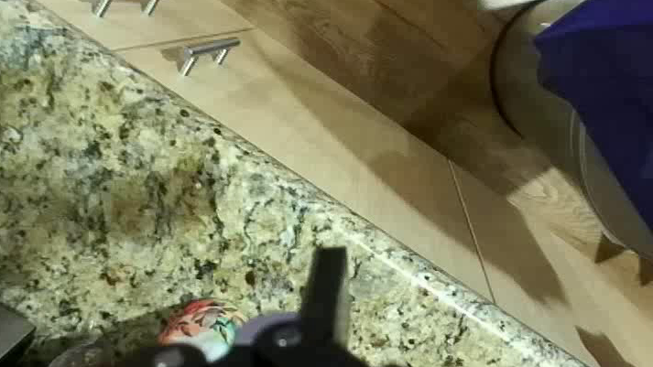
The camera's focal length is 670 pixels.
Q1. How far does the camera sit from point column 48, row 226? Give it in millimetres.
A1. 497

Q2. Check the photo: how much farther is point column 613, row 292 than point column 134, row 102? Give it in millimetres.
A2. 684

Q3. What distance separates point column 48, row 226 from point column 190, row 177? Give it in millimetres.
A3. 108

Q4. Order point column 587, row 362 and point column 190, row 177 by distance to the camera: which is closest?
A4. point column 190, row 177

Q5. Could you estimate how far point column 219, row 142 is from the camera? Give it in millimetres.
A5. 472

